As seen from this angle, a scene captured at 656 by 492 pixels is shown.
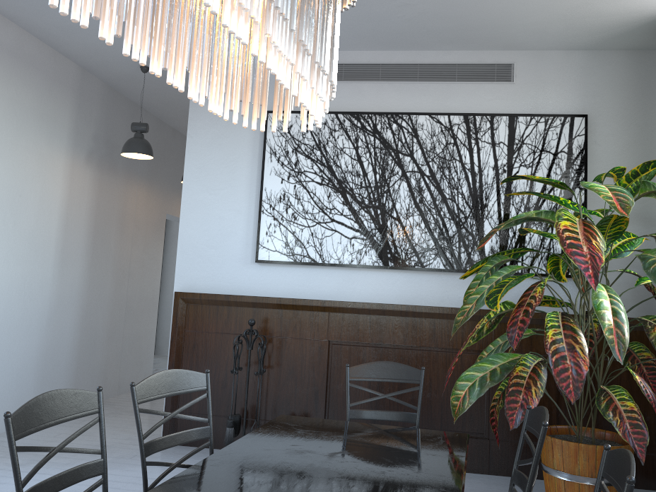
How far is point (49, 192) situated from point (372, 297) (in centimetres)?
306

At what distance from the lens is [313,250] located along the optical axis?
508 cm

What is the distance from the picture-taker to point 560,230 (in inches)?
122

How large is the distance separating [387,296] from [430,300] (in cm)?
34

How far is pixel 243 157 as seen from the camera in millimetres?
5271

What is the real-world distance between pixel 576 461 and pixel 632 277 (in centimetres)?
175

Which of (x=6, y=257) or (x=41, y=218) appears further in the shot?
(x=41, y=218)

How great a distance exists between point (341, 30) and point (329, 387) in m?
2.80

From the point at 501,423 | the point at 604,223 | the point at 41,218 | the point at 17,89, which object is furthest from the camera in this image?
the point at 41,218

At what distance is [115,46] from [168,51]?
4657 mm

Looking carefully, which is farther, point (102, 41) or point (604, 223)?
point (102, 41)

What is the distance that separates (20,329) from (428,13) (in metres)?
4.19

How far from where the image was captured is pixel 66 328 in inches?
238

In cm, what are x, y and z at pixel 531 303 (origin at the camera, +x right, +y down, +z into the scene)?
(109, 31, 336)

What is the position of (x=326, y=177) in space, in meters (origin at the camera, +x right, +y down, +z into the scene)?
(-0.01, -0.57, 5.11)

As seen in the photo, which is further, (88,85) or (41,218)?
(88,85)

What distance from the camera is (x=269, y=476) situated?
81.0 inches

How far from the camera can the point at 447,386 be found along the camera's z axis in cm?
487

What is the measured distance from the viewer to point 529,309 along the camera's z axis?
131 inches

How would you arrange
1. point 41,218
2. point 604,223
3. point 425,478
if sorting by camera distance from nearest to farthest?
point 425,478 < point 604,223 < point 41,218

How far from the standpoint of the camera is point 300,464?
2.21 m

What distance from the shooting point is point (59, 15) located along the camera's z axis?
4.84 m

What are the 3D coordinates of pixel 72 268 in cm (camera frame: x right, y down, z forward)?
(-246, 22, 610)
